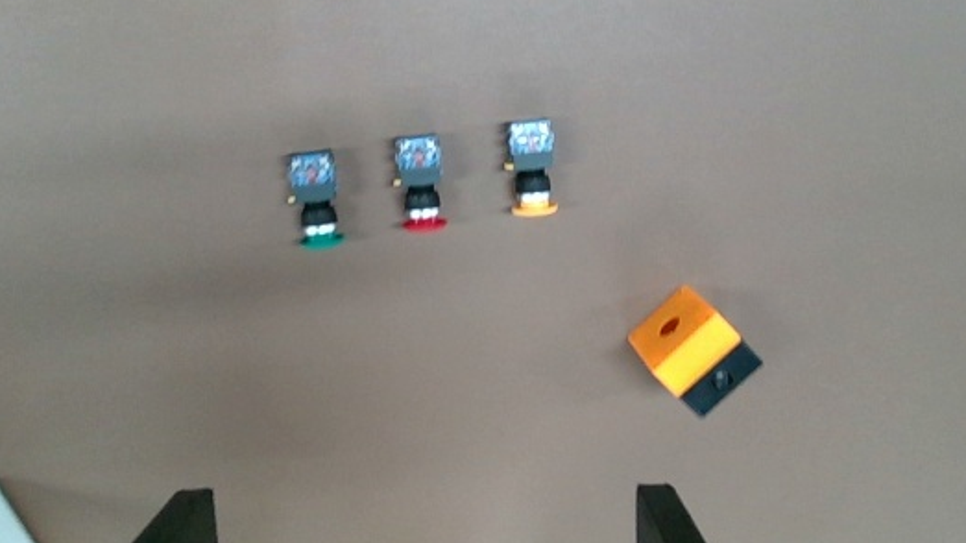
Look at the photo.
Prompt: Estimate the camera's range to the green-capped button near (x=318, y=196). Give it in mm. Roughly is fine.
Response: About 569 millimeters from the camera.

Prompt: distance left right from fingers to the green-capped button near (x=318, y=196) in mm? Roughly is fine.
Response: It's 108 millimeters left.

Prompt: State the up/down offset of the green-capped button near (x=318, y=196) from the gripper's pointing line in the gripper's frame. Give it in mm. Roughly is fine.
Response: You need 46 millimeters up.

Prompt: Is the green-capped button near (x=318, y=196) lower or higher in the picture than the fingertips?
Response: In the picture, the green-capped button near (x=318, y=196) appears higher than the fingertips.

